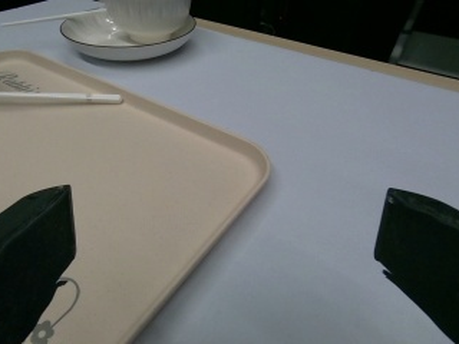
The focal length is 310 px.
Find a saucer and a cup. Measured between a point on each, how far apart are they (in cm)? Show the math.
Saucer: pixel (93, 35), depth ≈ 42.8 cm
Cup: pixel (148, 17), depth ≈ 38.3 cm
Difference in the image plane ≈ 8.2 cm
Depth difference = 42.8 - 38.3 = 4.5 cm
Straight-line distance = √(difference in the image plane² + depth difference²) = √(8.2² + 4.5²) = 9.4 cm
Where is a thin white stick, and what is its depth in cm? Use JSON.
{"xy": [89, 98], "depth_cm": 31.1}
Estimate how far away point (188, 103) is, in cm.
31.7
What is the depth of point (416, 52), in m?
1.25
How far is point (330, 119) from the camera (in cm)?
29.4
